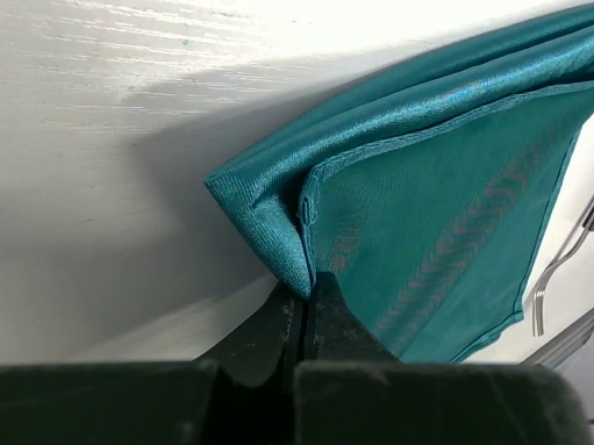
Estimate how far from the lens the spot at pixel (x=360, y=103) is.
0.139m
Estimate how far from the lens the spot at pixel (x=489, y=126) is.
0.194m
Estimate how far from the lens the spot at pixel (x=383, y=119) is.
0.140m
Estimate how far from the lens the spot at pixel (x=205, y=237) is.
0.132m
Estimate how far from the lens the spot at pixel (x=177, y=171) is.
0.116m
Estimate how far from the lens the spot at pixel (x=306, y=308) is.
0.109m
